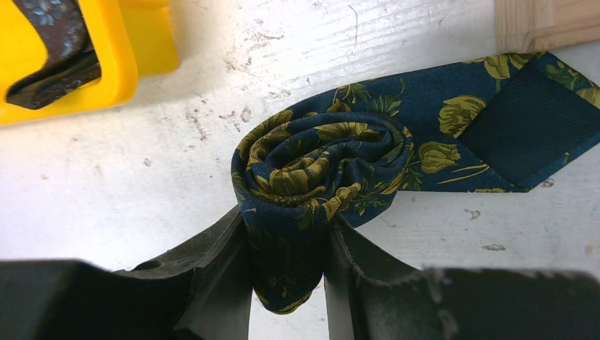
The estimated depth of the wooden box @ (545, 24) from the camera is 9.5 centimetres.
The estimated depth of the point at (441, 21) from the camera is 14.5 centimetres.
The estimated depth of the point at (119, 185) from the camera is 26.1 centimetres.
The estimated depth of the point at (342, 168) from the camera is 12.6 centimetres.
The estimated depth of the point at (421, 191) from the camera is 17.6 centimetres.
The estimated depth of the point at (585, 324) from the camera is 2.9 centimetres.
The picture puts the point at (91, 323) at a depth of 3.8 centimetres.
